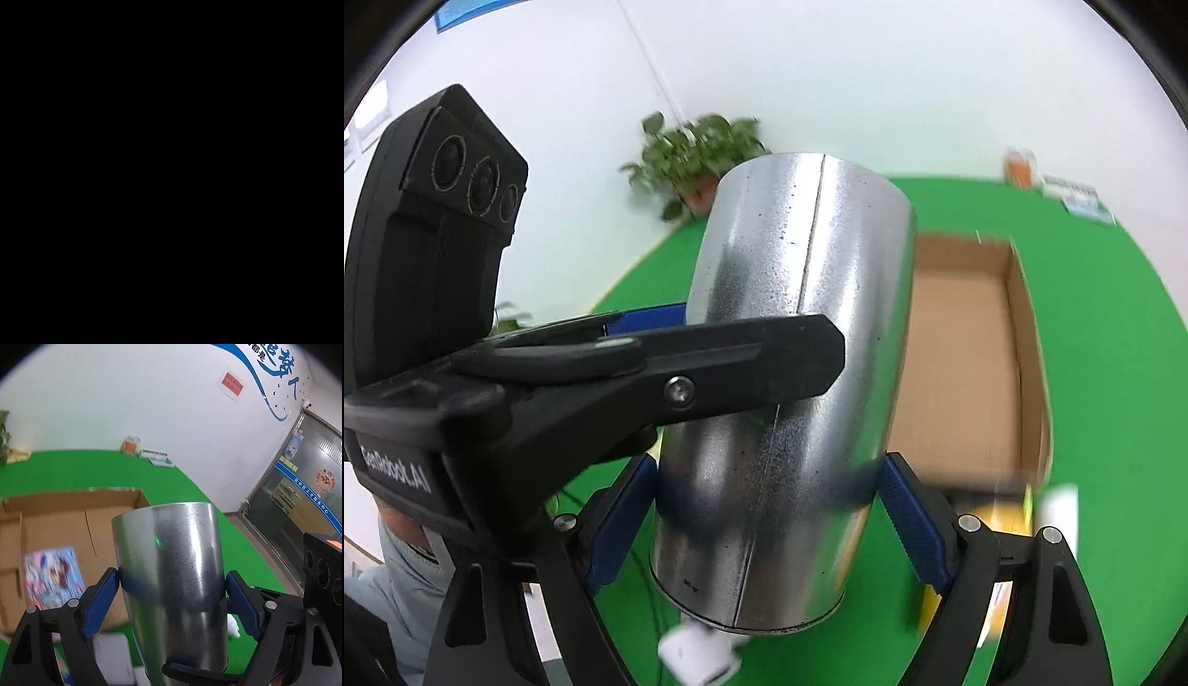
- For this image, determine the depth of the potted plant at (697, 153).
- Depth: 31.1 in.
- how far is it the potted plant at (697, 153) to point (796, 567)
- I get 39.2 in.
- Let me know whether the metal cylinder at (823, 440) is farther from the camera than 4.5 in. (yes/no)
- No.
- Under 4 in from the camera, point (882, 548)? (yes/no)
- No.
- Distance, point (857, 371) to the metal cylinder at (823, 440)?
- I get 0.9 in.
- What's the z-distance of point (857, 371) from the camera?
- I'd say 3.6 in.
- closer one? point (985, 310) / point (572, 126)
- Point (985, 310) sits closer.
- Nearer to camera: point (796, 567), or point (866, 124)?
- Should be point (796, 567).
